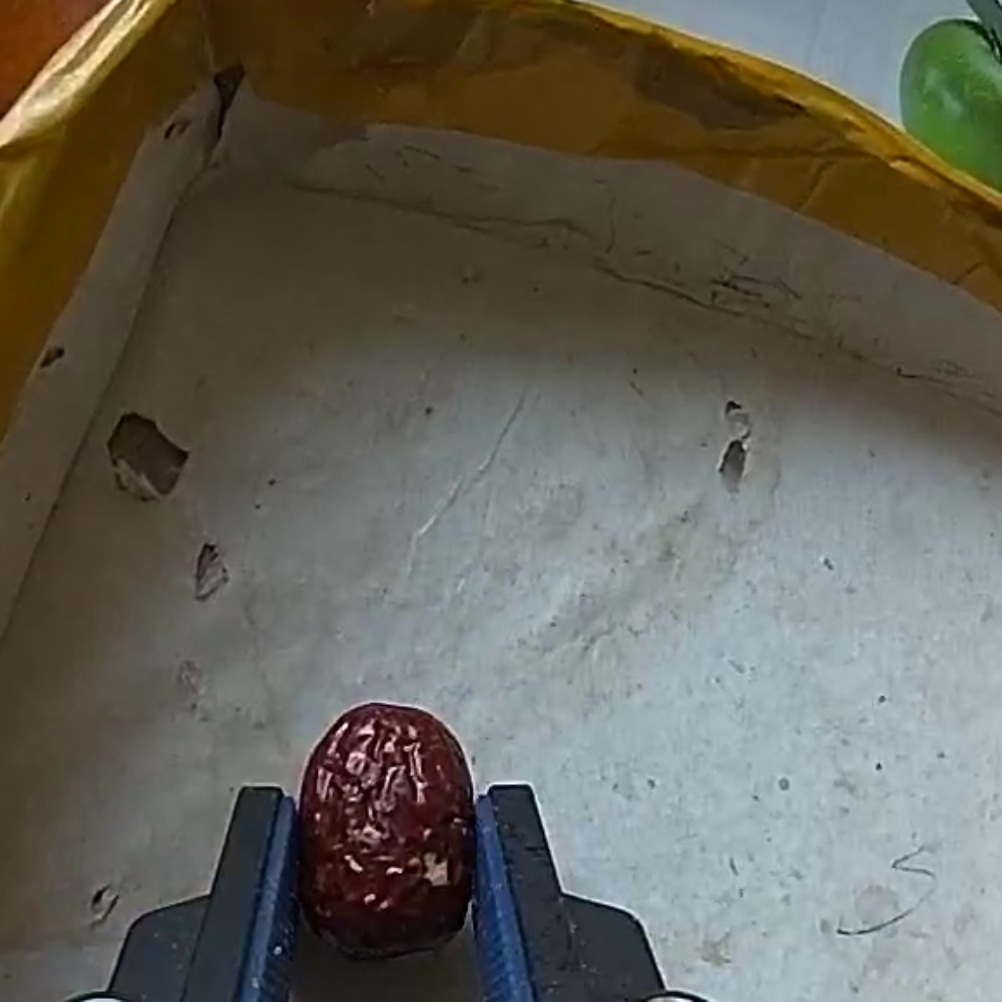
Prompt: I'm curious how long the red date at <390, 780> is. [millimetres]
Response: 29

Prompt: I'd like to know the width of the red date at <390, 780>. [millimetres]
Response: 19

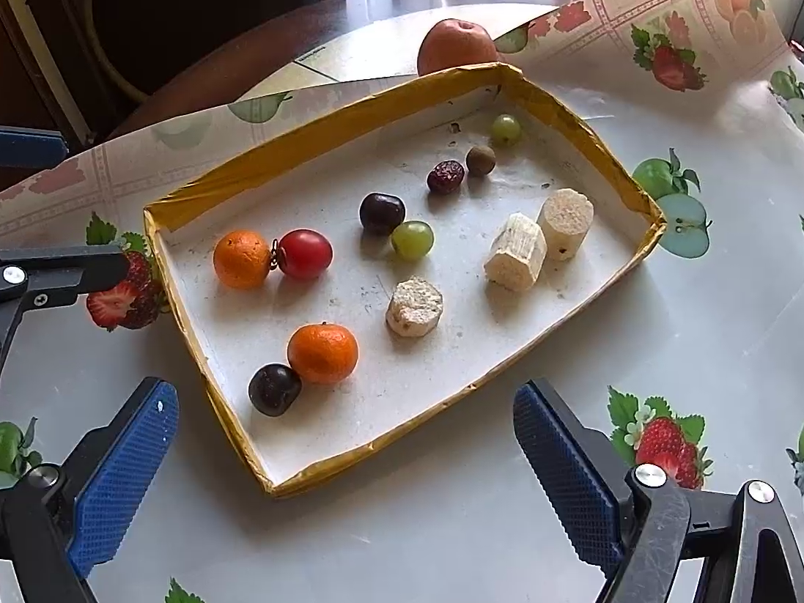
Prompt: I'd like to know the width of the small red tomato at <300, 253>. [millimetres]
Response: 31

